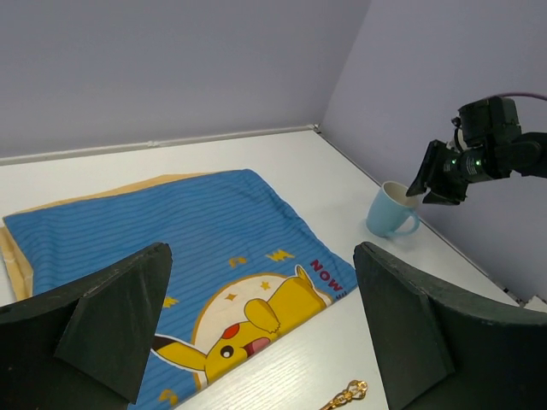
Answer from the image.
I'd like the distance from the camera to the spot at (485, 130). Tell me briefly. I'd say 0.480 m.
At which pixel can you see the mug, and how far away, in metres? (389, 211), 0.677 m
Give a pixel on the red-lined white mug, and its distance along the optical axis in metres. I can't answer that: there isn't a red-lined white mug in the photo.
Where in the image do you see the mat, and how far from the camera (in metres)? (171, 231), 0.567 m
